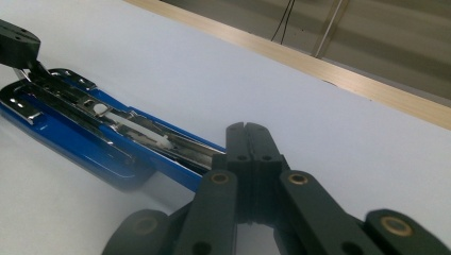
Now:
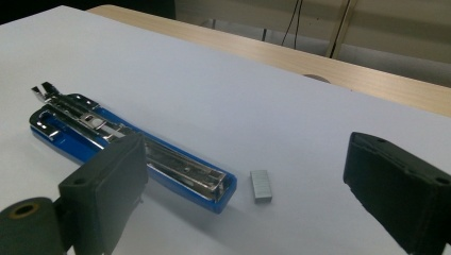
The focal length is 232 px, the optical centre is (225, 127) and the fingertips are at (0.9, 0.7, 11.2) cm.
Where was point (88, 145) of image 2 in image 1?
[84, 133]
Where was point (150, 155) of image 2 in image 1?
[175, 150]
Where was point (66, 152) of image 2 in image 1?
[50, 141]
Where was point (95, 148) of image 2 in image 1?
[94, 138]
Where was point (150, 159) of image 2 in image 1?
[178, 155]
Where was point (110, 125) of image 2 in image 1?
[116, 113]
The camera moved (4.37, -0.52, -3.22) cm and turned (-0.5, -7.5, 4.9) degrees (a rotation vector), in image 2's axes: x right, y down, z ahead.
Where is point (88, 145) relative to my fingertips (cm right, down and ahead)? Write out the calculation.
Match in image 1: (84, 133)
Lens distortion: small
Without the rotation = (84, 133) rotated by (0.5, 7.5, -4.9) degrees = (124, 141)
Disparity in x = 124 - 88 = 36 px
Pixels from centre = 124 - 225 = -101 px
Depth = (focal length · move right - pixels from centre · move ahead) / disparity = (232 · 4.37 - (-101) · (-3.22)) / 36 = (1013.84 - 325.22) / 36 = 688.62 / 36 = 19.1 cm
Right of the camera = (x - centre x) · depth / focal length = (88 - 225) · 19.1 / 232 = -11.3 cm
Down from the camera = (y - centre y) · depth / focal length = (145 - 127) · 19.1 / 232 = 1.5 cm
From the fingertips = (right, down, depth) - fingertips = (-11.3, 1.5, 19.1) - (0.9, 0.7, 11.2) = (-12.2, 0.8, 7.9) cm
If I closed now, would that point be between the fingertips? no
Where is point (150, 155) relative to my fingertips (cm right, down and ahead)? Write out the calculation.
Match in image 1: (175, 150)
Lens distortion: small
Without the rotation = (175, 150) rotated by (0.5, 7.5, -4.9) degrees = (208, 150)
Disparity in x = 208 - 150 = 58 px
Pixels from centre = 208 - 225 = -17 px
Depth = (focal length · move right - pixels from centre · move ahead) / disparity = (232 · 4.37 - (-17) · (-3.22)) / 58 = (1013.84 - 54.74) / 58 = 959.1 / 58 = 16.5 cm
Right of the camera = (x - centre x) · depth / focal length = (150 - 225) · 16.5 / 232 = -5.3 cm
Down from the camera = (y - centre y) · depth / focal length = (155 - 127) · 16.5 / 232 = 2.0 cm
From the fingertips = (right, down, depth) - fingertips = (-5.3, 2.0, 16.5) - (0.9, 0.7, 11.2) = (-6.2, 1.3, 5.3) cm
If I closed now, would that point be between the fingertips? no
